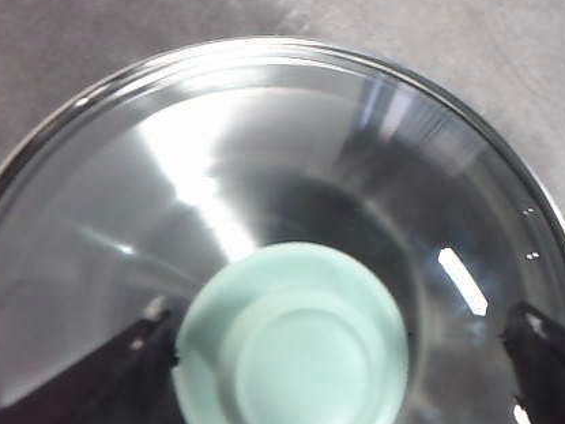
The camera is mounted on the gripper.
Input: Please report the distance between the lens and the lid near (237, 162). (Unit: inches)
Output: 6.2 in.
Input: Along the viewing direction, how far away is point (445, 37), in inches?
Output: 12.5 in.
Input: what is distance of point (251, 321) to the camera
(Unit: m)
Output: 0.113 m.
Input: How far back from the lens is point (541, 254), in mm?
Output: 156 mm.
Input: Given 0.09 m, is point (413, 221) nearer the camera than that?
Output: No.
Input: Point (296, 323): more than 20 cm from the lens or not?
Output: No.
